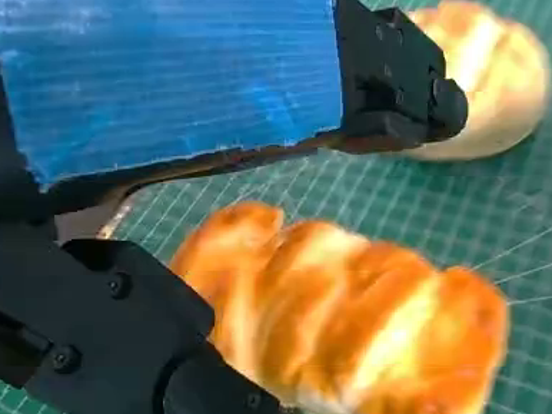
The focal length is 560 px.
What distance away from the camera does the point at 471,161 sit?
0.238 metres

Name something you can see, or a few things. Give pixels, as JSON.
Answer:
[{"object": "longer ridged bread", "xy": [353, 330]}]

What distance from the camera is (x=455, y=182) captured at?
0.762 feet

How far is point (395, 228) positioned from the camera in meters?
0.225

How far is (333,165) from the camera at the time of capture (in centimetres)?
25.7

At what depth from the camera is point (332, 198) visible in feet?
0.802

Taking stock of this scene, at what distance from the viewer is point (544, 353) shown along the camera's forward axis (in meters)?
0.176

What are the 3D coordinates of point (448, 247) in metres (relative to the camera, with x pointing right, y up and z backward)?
(0.067, -0.016, -0.213)

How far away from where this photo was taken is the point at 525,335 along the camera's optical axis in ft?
0.597

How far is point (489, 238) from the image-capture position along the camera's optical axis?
0.689ft
